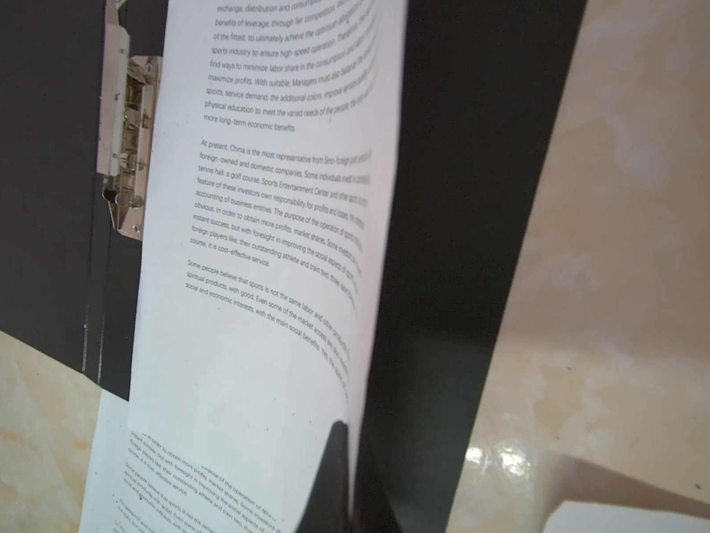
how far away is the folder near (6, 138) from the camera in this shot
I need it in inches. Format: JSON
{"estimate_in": 8.4}
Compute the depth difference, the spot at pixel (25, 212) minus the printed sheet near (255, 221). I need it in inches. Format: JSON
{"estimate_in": 2.3}
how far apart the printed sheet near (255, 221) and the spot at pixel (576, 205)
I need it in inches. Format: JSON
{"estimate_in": 5.6}
